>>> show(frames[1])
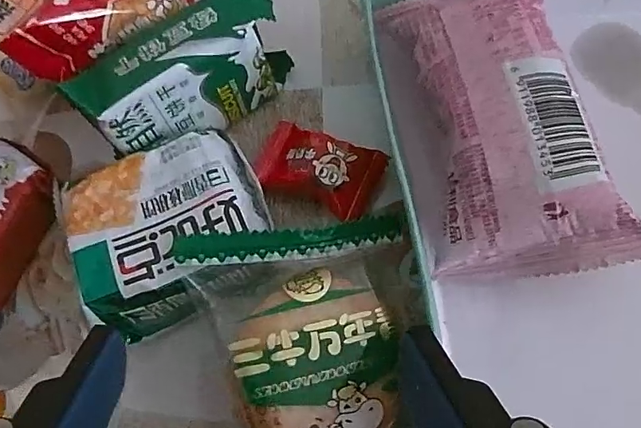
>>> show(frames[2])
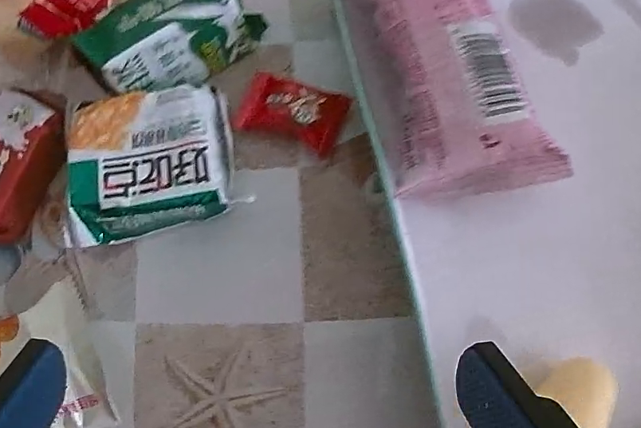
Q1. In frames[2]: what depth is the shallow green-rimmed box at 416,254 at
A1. Estimated at 17.8 cm.

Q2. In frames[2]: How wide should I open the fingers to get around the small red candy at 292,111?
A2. Probably around 2.4 cm.

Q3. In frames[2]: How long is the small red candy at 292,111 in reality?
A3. Approximately 4.4 cm.

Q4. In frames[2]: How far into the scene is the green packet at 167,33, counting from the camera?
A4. 17.8 cm.

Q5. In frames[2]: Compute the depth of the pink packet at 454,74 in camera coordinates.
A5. Roughly 15.6 cm.

